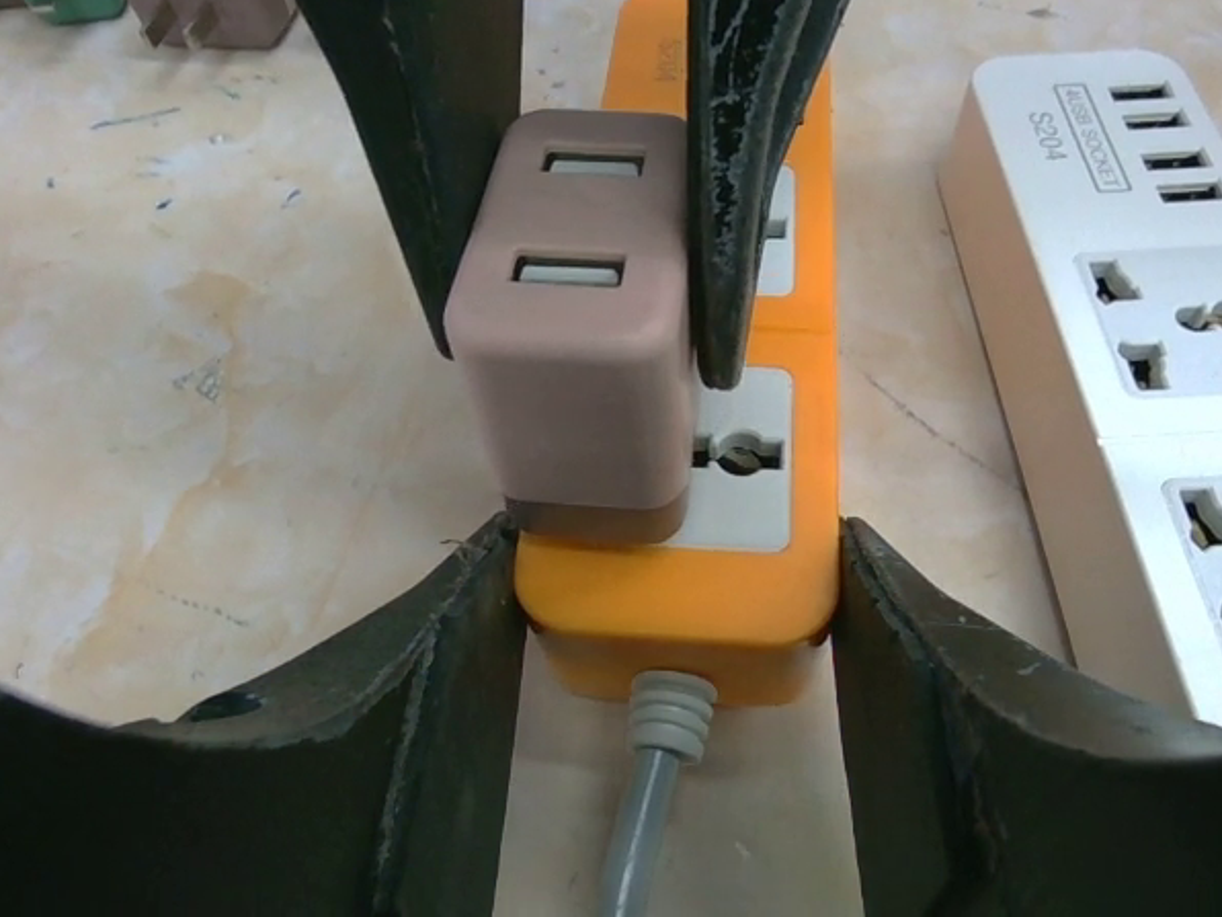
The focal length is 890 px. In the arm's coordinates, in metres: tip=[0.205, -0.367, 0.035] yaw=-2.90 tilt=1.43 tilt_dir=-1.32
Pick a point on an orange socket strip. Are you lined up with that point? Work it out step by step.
Orange socket strip: at (636, 608)
Where the gripper would land if it went straight down: (678, 539)
Error right in the picture ≈ -0.005 m
Error up in the picture ≈ -0.018 m
Picture right, in the arm's axes = (cos(yaw), sin(yaw)) = (cos(-2.90), sin(-2.90)) = (-0.971, -0.239)
Picture up, in the arm's axes = (-sin(yaw), cos(yaw)) = (0.239, -0.971)
Move = error right × picture right + error up × picture up = -0.005 × (-0.971, -0.239) + (-0.018) × (0.239, -0.971) = (0.001, 0.019) m
Goal = tip + move = (0.205, -0.367) + (0.001, 0.019) = (0.206, -0.348) m
Distance to move = √(0.001² + 0.019²) = 0.019 m
Lined up (within 0.02 m)? 0.019 < 0.02, so yes
